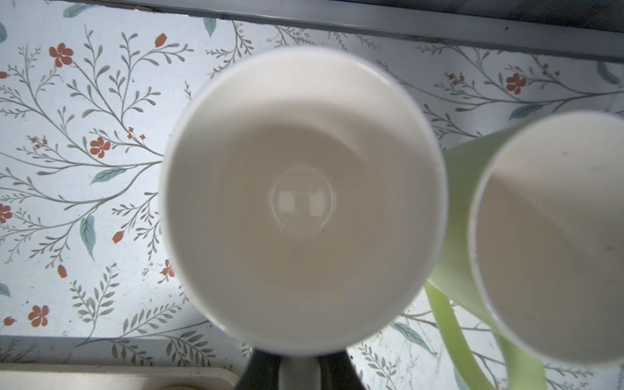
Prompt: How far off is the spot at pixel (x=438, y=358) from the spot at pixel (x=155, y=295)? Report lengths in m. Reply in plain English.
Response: approx 0.228 m

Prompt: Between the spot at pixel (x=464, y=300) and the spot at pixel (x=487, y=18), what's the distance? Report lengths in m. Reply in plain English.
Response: Estimated: 0.223 m.

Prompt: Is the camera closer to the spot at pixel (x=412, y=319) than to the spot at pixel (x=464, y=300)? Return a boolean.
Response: false

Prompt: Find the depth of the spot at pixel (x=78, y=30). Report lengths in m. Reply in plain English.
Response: I'd say 0.172 m.

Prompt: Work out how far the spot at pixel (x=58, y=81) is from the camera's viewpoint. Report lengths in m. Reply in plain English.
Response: That's 0.173 m.

